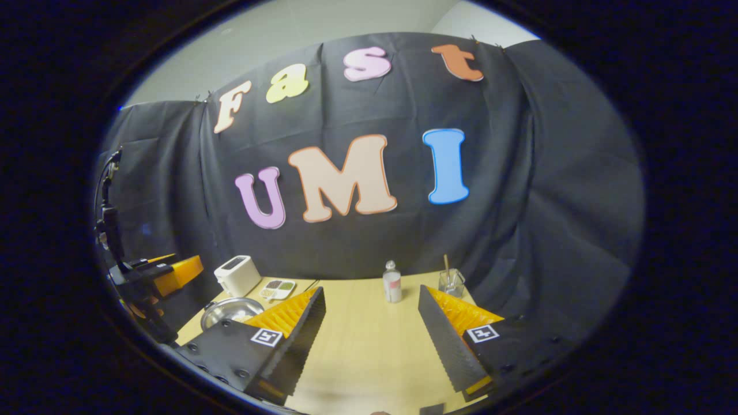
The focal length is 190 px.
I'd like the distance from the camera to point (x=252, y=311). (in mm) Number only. 511
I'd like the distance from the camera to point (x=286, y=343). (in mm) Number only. 64
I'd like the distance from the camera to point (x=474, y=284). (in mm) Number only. 813
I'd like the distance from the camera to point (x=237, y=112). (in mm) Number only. 654
